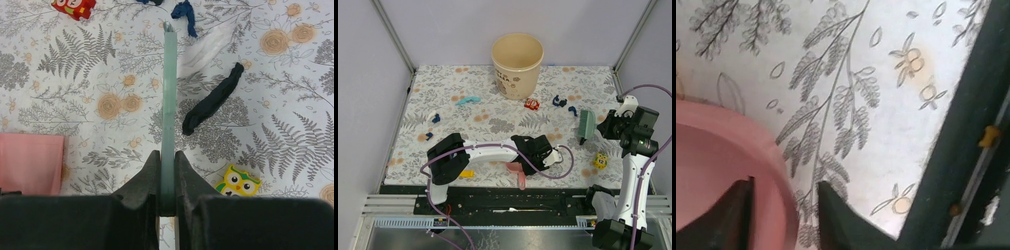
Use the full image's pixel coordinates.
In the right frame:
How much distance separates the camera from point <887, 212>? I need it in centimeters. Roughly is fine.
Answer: Roughly 18 cm.
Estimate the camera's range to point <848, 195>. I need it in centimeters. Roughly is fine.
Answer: Roughly 18 cm.
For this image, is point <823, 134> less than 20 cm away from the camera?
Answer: Yes.
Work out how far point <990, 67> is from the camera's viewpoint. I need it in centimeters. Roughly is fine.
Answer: Roughly 16 cm.
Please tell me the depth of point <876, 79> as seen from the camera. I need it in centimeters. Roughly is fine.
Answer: Roughly 16 cm.
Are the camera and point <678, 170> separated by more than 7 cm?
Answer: Yes.
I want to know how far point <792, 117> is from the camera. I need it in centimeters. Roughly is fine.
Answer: Roughly 16 cm.
